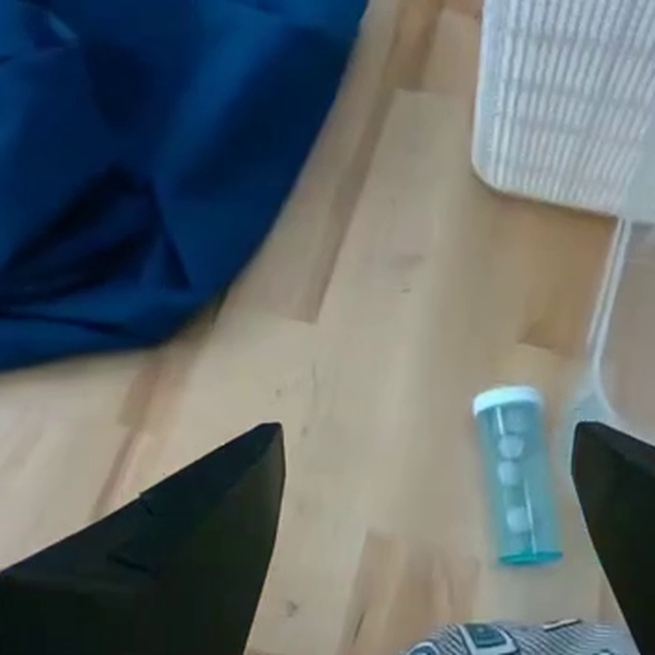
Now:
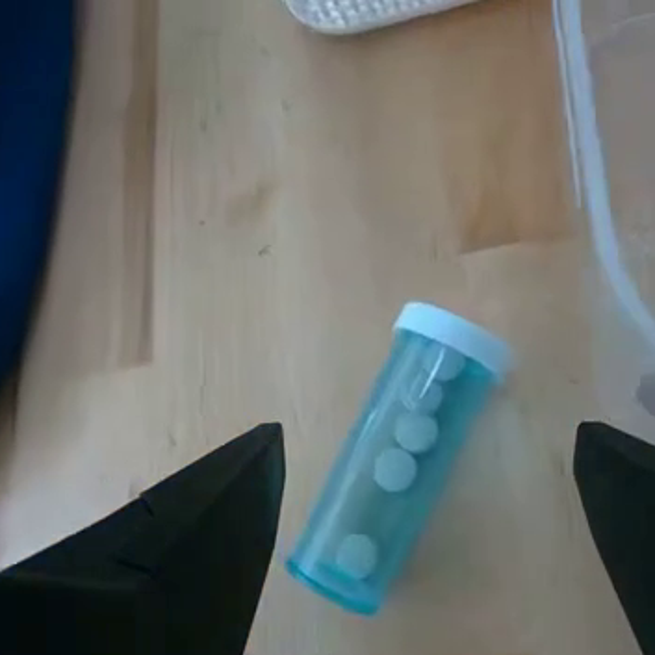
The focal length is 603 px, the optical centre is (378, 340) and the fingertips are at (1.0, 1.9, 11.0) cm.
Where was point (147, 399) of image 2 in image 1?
[304, 344]
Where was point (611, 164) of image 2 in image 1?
[613, 331]
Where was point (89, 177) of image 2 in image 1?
[309, 197]
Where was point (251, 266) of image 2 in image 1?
[395, 296]
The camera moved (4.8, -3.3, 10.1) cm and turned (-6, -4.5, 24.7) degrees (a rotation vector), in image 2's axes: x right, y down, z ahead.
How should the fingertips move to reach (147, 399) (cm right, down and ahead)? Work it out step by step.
Same point in image 1: (304, 344)
Lens distortion: small
Without the rotation = (304, 344) rotated by (6, 4.5, -24.7) degrees = (345, 303)
Shift in x = 345 - 147 = 198 px
Pixels from centre = 345 - 378 = -33 px
Depth = (focal length * move right - pixels from centre * move ahead) / shift = (603 * 4.8 - (-33) * 10.1) / 198 = (2894.4 - (-333.3)) / 198 = 3227.7 / 198 = 16.3 cm
Right of the camera = (x - centre x) * depth / focal length = (147 - 378) * 16.3 / 603 = -6.2 cm
Down from the camera = (y - centre y) * depth / focal length = (399 - 340) * 16.3 / 603 = 1.6 cm
Offset = (right, down, depth) - fingertips = (-6.2, 1.6, 16.3) - (1.0, 1.9, 11.0) = (-7.2, -0.3, 5.3) cm
Between the fingers? no
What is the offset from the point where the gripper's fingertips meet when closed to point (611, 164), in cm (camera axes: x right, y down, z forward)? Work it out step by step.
Same point in image 1: (613, 331)
Lens distortion: small
Without the rotation = (613, 331) rotated by (6, 4.5, -24.7) degrees = (632, 155)
Shift in x = 632 - 611 = 21 px
Pixels from centre = 632 - 378 = 254 px
Depth = (focal length * move right - pixels from centre * move ahead) / shift = (603 * 4.8 - 254 * 10.1) / 21 = (2894.4 - 2565.4) / 21 = 329 / 21 = 15.7 cm
Right of the camera = (x - centre x) * depth / focal length = (611 - 378) * 15.7 / 603 = 6.1 cm
Down from the camera = (y - centre y) * depth / focal length = (164 - 340) * 15.7 / 603 = -4.6 cm
Offset = (right, down, depth) - fingertips = (6.1, -4.6, 15.7) - (1.0, 1.9, 11.0) = (5.1, -6.5, 4.7) cm
Between the fingers? no
